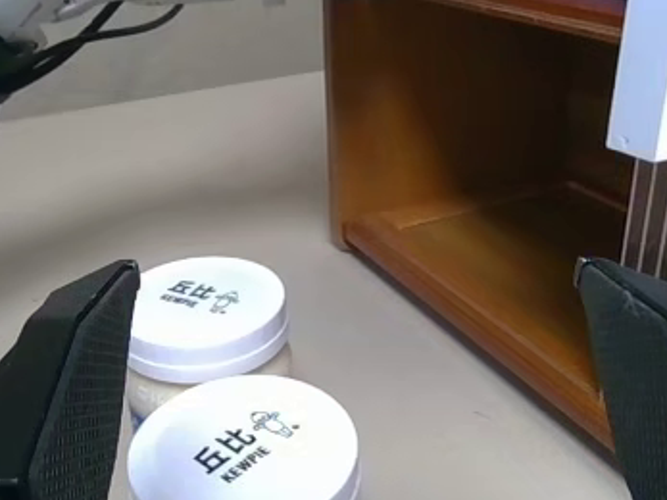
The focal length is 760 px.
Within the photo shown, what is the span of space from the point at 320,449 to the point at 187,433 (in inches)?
1.25

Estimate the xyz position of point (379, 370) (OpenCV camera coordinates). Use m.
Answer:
(0.021, 0.054, 0.347)

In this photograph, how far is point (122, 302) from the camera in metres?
0.102

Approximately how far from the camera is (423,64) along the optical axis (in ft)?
1.309

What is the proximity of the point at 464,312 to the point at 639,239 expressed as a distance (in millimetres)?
116

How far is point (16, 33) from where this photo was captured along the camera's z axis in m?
0.316

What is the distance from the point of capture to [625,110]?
216 mm

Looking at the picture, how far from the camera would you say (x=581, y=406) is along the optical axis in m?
0.290

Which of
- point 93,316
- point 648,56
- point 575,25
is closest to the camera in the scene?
point 93,316

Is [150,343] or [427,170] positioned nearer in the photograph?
[150,343]

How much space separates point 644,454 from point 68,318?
6.9 centimetres

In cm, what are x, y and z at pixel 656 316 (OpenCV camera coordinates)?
(3.7, 0.8, 8.9)

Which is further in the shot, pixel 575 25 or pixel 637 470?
pixel 575 25

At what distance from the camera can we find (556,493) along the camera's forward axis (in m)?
0.280

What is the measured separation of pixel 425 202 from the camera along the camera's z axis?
0.438m

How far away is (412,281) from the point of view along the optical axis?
15.09 inches

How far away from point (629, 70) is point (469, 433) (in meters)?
0.159

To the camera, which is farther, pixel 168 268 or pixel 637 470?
pixel 168 268

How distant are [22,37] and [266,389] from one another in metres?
0.214

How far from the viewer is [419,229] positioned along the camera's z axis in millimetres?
423

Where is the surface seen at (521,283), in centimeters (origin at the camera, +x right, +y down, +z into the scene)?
(9.0, 1.6, 36.7)

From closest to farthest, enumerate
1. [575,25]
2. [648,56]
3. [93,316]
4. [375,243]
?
[93,316] → [648,56] → [575,25] → [375,243]

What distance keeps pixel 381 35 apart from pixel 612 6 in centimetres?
14.7
